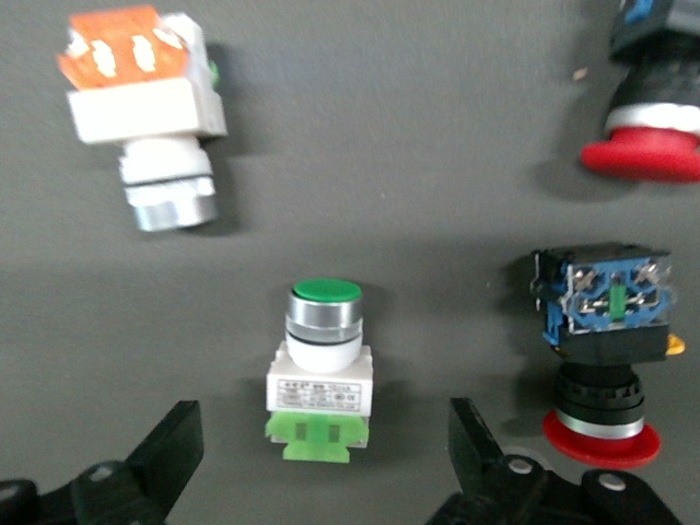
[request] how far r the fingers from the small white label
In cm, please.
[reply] Around 2.6 centimetres.
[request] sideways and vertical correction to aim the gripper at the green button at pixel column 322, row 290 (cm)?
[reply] Left: 0.1 centimetres; up: 5.5 centimetres.
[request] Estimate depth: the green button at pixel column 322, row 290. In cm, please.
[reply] Around 15.1 centimetres.
